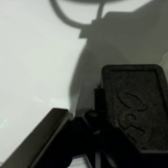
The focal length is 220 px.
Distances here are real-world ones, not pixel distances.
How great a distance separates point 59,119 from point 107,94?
0.054 meters

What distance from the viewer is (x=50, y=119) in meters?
0.117

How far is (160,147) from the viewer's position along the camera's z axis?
13.5 centimetres

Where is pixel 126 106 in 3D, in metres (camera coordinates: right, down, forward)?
(0.030, 0.016, 0.155)

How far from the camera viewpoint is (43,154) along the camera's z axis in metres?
0.093

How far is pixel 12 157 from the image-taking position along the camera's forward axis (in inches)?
3.62

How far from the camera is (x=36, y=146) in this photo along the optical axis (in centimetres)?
9.7

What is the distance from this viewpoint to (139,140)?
14.0cm

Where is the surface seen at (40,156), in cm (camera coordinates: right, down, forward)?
(-1.7, 3.0, 9.2)

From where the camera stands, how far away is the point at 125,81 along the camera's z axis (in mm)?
168

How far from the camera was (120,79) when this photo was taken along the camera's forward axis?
170mm

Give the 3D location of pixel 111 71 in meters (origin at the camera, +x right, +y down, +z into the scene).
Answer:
(0.022, -0.010, 0.174)

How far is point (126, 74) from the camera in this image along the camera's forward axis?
17.2 centimetres
